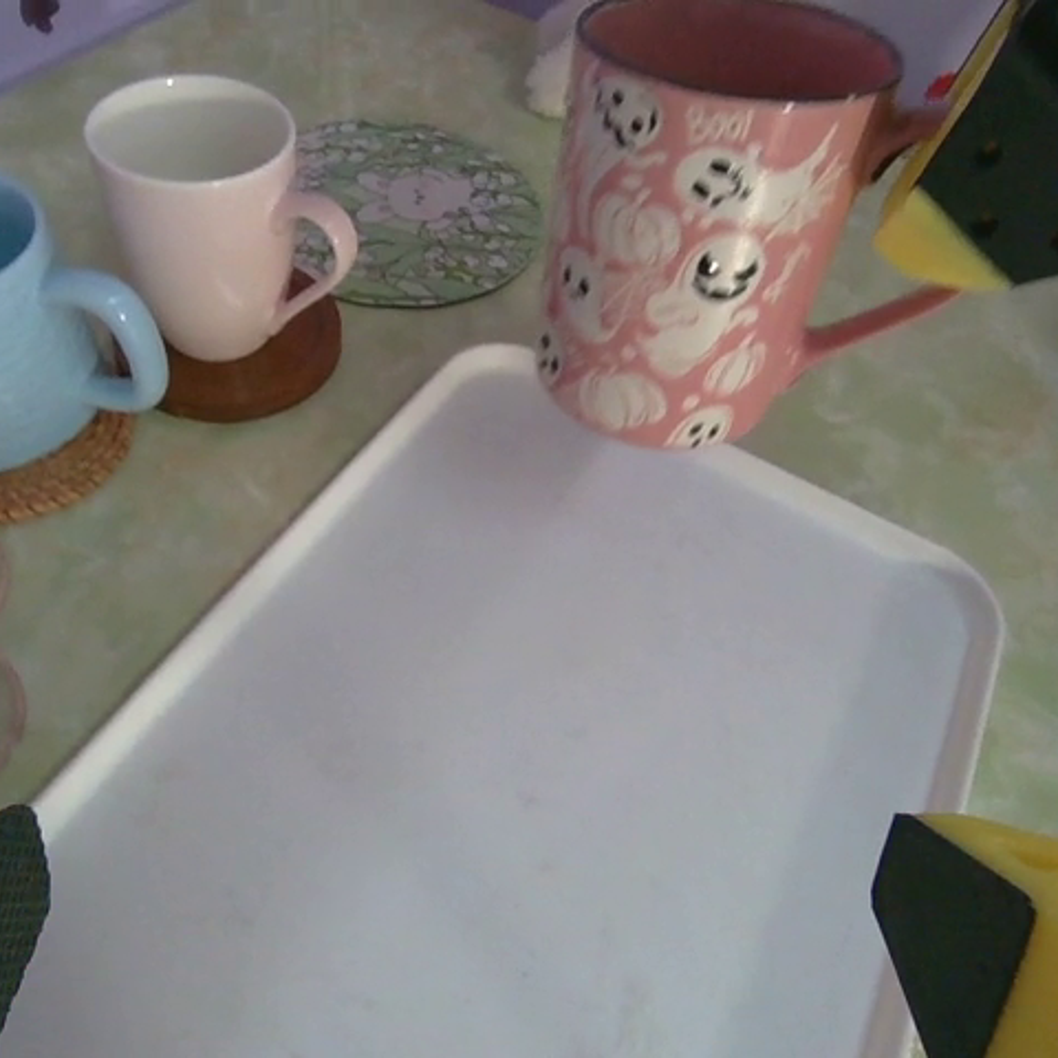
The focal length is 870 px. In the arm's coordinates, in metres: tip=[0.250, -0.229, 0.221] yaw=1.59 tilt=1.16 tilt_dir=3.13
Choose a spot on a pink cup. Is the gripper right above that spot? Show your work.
Pink cup: at (704, 221)
Where the gripper would land: (401, 1038)
Gap right in the image ≈ 0.066 m
Gap up in the image ≈ 0.172 m
Image right, in the arm's axes = (cos(yaw), sin(yaw)) = (cos(1.59), sin(1.59)) = (-0.019, 1.000)
Image up, in the arm's axes = (-sin(yaw), cos(yaw)) = (-1.000, -0.019)
Move = gap right * image right + gap up * image up = 0.066 * (-0.019, 1.000) + 0.172 * (-1.000, -0.019) = (-0.173, 0.063) m
Goal = tip + move = (0.250, -0.229) + (-0.173, 0.063) = (0.077, -0.166) m
Distance to move = sqrt((-0.173)^2 + 0.063^2) = 0.184 m
Lined up (within 0.02 m)? 0.184 >= 0.02, so no
